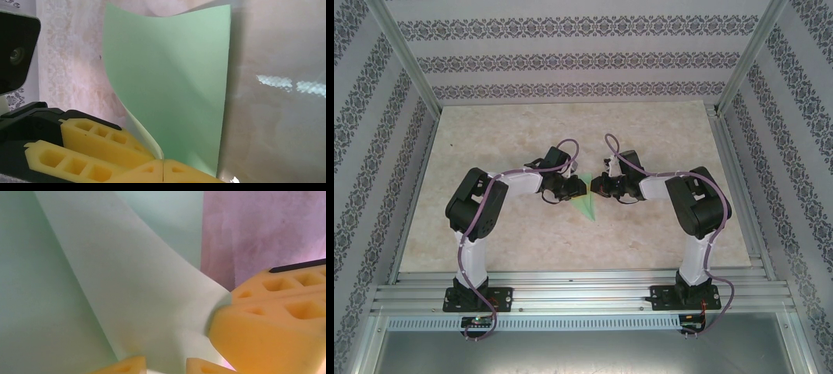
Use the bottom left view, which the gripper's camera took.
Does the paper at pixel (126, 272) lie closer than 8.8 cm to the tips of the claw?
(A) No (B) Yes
(B) Yes
